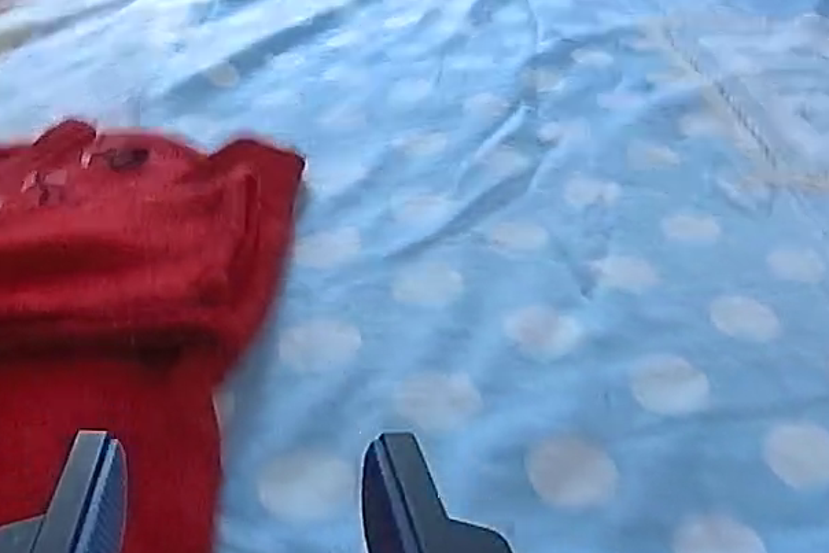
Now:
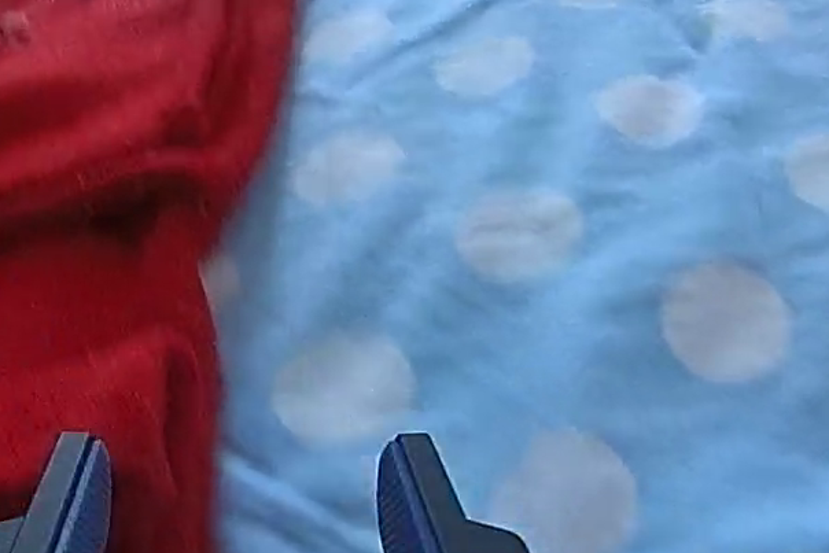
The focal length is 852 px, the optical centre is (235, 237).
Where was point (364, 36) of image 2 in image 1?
[341, 251]
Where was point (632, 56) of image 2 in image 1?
[535, 293]
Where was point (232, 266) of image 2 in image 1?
[231, 397]
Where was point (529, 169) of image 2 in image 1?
[449, 363]
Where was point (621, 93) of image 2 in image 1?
[523, 318]
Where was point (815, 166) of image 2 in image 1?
[653, 380]
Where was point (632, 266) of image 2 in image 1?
[511, 431]
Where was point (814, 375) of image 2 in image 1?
[628, 510]
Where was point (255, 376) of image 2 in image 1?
[244, 471]
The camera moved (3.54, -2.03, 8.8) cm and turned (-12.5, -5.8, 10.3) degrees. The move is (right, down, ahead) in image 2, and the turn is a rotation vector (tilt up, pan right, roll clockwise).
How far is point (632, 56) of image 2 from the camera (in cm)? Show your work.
Match in image 1: (535, 293)
Lens distortion: too large to triangulate
Estimated depth ≈ 23.1 cm
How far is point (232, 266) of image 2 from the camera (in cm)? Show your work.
Match in image 1: (231, 397)
Lens distortion: small
Without the rotation = (231, 397) rotated by (12.5, 5.8, -10.3) degrees = (329, 201)
Disparity in x = 329 - 232 = 97 px
Pixels from centre = 329 - 235 = 94 px
Depth = (focal length × move right - pixels from centre × move ahead) / disparity = (852 × 3.54 - 94 × 8.8) / 97 = (3016.08 - 827.2) / 97 = 2188.88 / 97 = 22.6 cm
